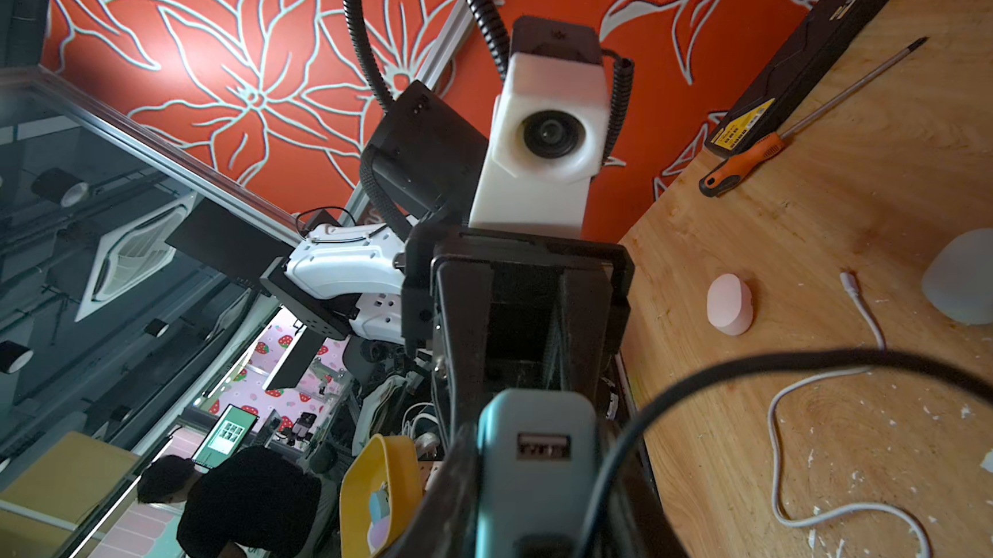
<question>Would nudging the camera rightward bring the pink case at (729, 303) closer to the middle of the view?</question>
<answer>yes</answer>
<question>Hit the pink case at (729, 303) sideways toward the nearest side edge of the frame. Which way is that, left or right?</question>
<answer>right</answer>
